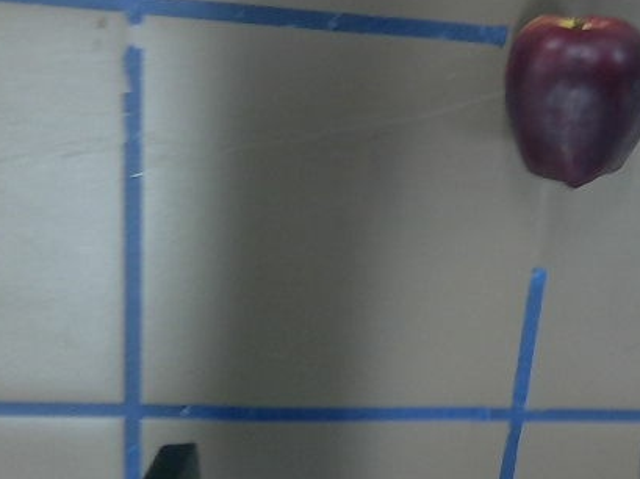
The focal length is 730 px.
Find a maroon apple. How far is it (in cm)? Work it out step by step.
Pixel: (582, 74)
Edge pixels: (582, 18), (582, 185)
Size in the image = 185 - 18 = 167 px
Actual size ≈ 8.4 cm
Distance from the camera = focal length · actual size / size in the image = 730 · 8.4 / 167 = 36.7 cm
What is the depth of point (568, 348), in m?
0.46
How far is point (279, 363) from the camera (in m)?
0.44
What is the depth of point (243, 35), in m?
0.38
